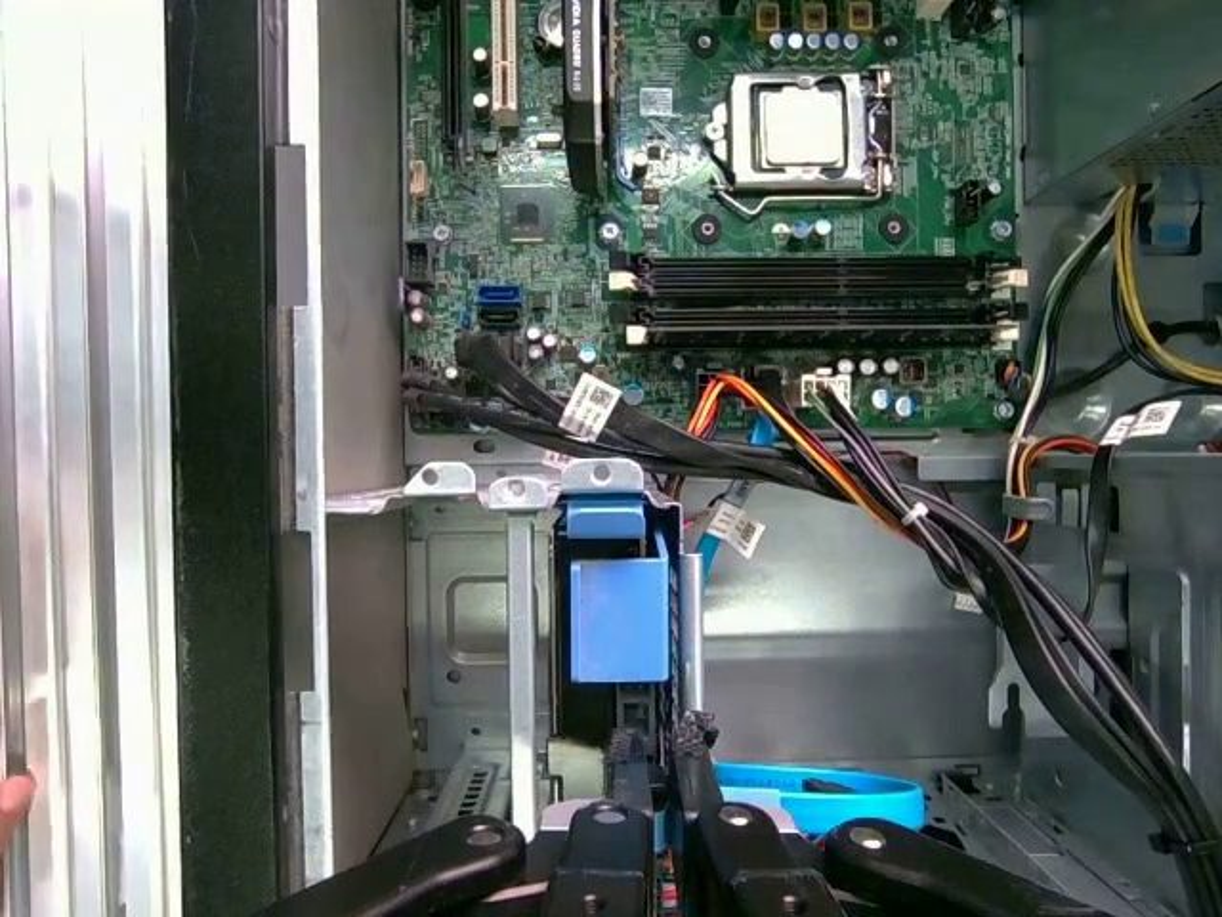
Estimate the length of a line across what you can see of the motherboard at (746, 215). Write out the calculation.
Physical size ≈ 24.4 cm
Edge pixels: (405, 215), (1016, 215)
Size in pixels = 1016 - 405 = 611 px
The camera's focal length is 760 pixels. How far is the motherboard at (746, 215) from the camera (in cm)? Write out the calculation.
Depth = focal length * physical size / size in pixels = 760 * 24.4 / 611 = 30.4 cm
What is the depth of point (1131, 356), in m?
0.276
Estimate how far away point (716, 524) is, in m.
0.265
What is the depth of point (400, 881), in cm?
9.4
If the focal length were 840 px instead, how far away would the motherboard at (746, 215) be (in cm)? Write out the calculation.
Depth = focal length * physical size / size in pixels = 840 * 24.4 / 611 = 33.5 cm
